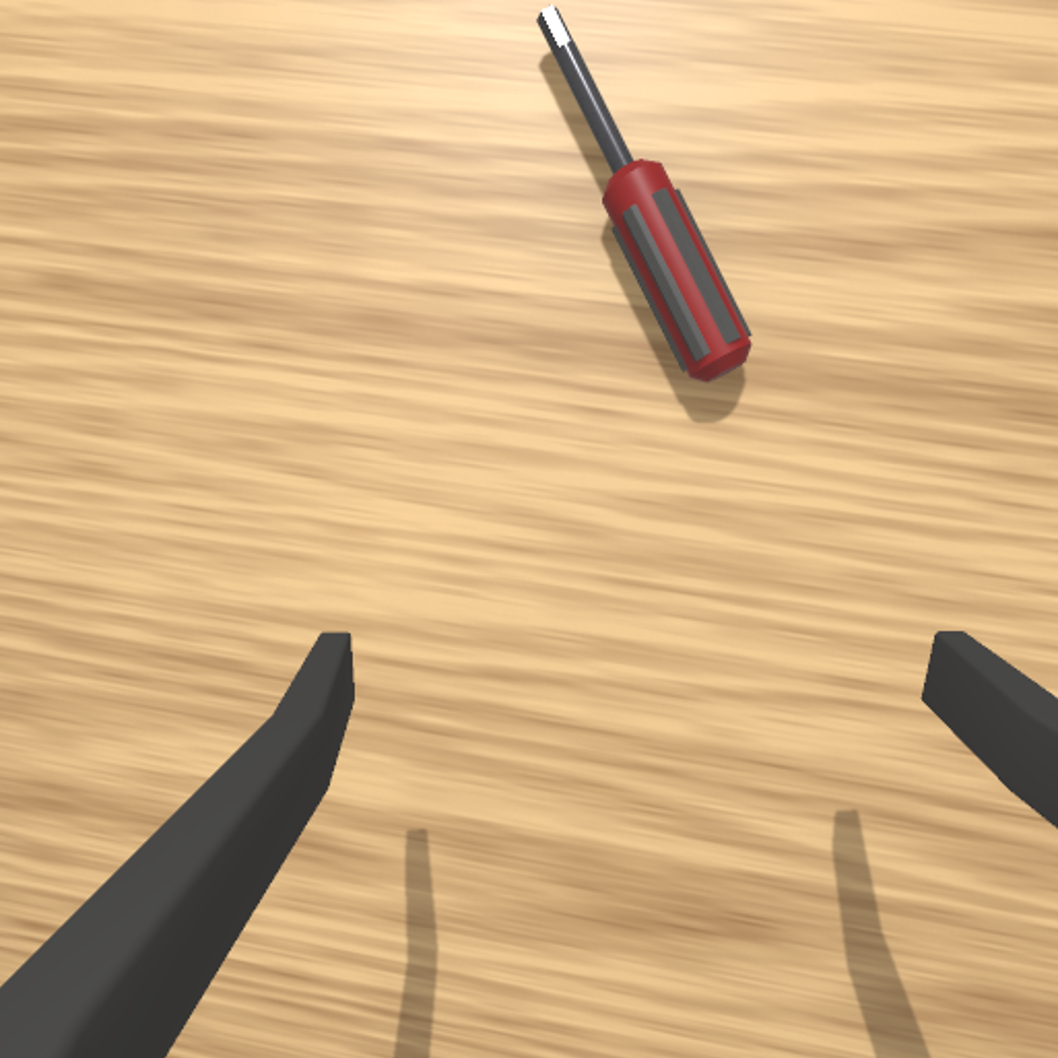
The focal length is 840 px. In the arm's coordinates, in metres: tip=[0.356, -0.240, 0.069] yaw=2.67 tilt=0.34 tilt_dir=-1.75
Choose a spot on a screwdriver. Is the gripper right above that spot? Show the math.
Screwdriver: at (656, 234)
Spot straight below the gripper: (617, 625)
Error right in the image ~ 0.007 m
Error up in the image ~ 0.094 m
Image right, in the arm's axes = (cos(yaw), sin(yaw)) = (cos(2.67), sin(2.67)) = (-0.891, 0.454)
Image up, in the arm's axes = (-sin(yaw), cos(yaw)) = (-0.454, -0.891)
Move = error right * image right + error up * image up = 0.007 * (-0.891, 0.454) + 0.094 * (-0.454, -0.891) = (-0.049, -0.081) m
Target = tip + move = (0.356, -0.240) + (-0.049, -0.081) = (0.307, -0.321) m
Length of the move = sqrt((-0.049)**2 + (-0.081)**2) = 0.095 m
Lined up (within 0.02 m)? 0.095 >= 0.02, so no
